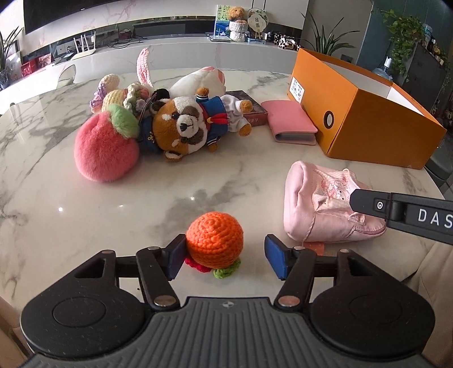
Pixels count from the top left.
Coming at the pink pouch from the side opposite the orange crochet ball: is that the left or right in the camera image?
Options: left | right

right

Which side of centre, right or left, is the only one the pink pouch is present in?
Options: left | right

right

